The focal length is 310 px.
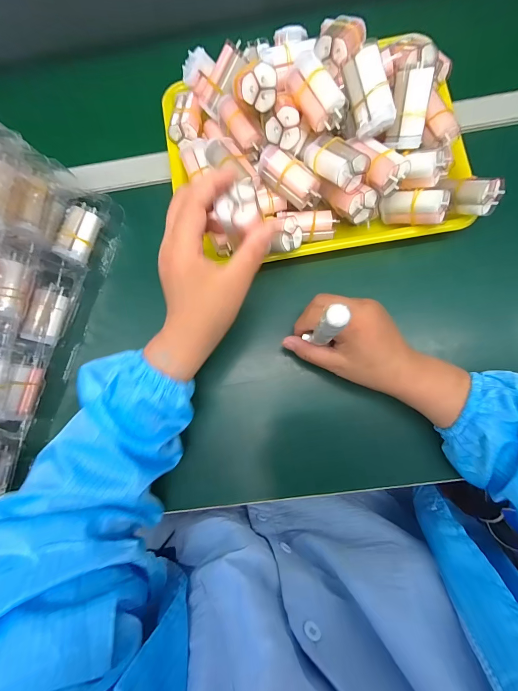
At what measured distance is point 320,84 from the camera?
280 mm

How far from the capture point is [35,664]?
0.594 ft

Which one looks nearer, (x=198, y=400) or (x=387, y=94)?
(x=387, y=94)

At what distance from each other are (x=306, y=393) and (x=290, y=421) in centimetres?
3.9

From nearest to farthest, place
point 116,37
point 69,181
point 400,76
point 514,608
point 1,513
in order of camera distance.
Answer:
point 514,608
point 1,513
point 400,76
point 69,181
point 116,37

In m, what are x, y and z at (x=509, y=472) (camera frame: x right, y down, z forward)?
(0.221, 0.111, 0.269)

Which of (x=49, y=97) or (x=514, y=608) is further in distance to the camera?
(x=49, y=97)

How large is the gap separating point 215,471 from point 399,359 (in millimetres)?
240

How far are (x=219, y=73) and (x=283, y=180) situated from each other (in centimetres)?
14.5

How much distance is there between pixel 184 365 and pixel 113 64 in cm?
179.1

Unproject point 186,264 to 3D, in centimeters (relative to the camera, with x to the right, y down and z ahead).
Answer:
(-5.3, -6.0, 22.6)

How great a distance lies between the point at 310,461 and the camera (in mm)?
344

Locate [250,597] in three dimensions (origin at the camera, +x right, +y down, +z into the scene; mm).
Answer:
(-6, 184, 224)

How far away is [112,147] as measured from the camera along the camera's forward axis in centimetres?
160.5

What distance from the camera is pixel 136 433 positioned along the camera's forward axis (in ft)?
0.857

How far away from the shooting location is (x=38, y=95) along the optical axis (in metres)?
1.319

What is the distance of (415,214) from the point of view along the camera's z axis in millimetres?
321

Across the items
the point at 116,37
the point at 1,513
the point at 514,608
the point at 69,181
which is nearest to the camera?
the point at 514,608

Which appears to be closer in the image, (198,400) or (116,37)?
(198,400)

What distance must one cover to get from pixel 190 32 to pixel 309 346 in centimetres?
180.2

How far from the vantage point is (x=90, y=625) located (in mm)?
202

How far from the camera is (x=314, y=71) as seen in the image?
27.9cm

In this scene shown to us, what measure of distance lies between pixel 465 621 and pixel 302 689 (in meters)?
0.117
